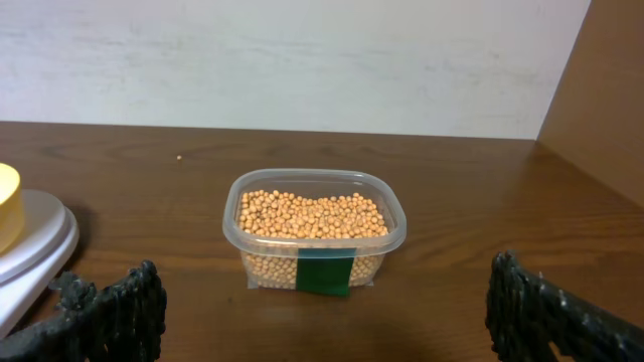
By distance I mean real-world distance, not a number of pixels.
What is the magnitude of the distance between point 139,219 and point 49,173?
18.0 centimetres

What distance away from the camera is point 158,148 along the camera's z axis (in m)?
0.517

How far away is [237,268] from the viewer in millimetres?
315

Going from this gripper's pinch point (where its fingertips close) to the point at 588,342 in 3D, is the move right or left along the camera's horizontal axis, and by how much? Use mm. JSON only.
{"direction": "right", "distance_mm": 49}

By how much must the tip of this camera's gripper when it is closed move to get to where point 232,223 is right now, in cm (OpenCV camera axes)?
(-6.8, 0.1, 16.4)

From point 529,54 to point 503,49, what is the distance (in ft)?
0.177

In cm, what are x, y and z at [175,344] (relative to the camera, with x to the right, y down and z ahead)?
(-10.9, 12.6, 24.7)

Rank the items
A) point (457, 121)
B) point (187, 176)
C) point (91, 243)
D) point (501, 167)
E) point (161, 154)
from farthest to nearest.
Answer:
point (457, 121), point (501, 167), point (161, 154), point (187, 176), point (91, 243)

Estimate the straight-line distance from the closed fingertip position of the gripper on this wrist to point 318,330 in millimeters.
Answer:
193

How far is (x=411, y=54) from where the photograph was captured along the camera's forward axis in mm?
568

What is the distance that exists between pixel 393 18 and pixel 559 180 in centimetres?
37.6

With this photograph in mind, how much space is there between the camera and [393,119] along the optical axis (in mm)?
626

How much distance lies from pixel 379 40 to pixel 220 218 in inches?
15.50

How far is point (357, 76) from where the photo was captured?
57.8 cm

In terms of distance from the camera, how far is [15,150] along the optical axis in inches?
18.92

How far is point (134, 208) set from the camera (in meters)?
0.383

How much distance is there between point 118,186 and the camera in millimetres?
420

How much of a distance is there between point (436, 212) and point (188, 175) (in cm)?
33.8

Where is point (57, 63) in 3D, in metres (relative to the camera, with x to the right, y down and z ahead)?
(-0.416, -0.184, 0.515)

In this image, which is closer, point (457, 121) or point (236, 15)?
point (236, 15)

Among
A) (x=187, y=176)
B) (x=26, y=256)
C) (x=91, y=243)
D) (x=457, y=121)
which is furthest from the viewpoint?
(x=457, y=121)

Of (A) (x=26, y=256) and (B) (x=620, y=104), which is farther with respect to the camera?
(B) (x=620, y=104)

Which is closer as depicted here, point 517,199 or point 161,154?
point 517,199

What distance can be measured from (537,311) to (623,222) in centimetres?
51.1

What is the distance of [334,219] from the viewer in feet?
0.988

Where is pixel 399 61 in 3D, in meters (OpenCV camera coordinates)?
(0.142, -0.206, 0.572)

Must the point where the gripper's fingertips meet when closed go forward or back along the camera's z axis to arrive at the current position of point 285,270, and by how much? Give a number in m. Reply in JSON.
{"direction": "forward", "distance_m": 0.174}
